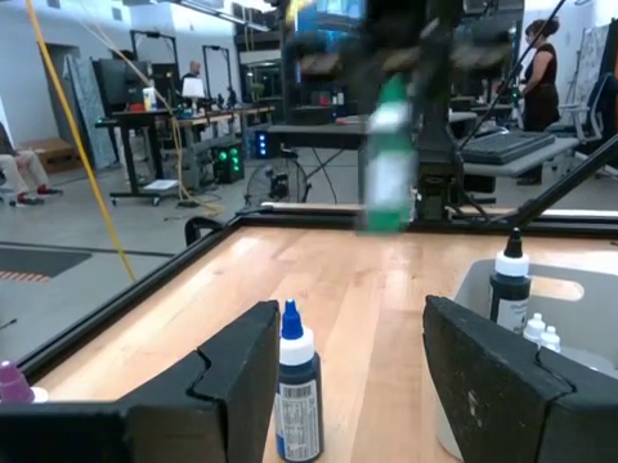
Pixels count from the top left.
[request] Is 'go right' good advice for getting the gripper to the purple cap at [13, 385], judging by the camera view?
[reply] No
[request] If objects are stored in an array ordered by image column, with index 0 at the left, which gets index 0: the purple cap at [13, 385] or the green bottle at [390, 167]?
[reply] The purple cap
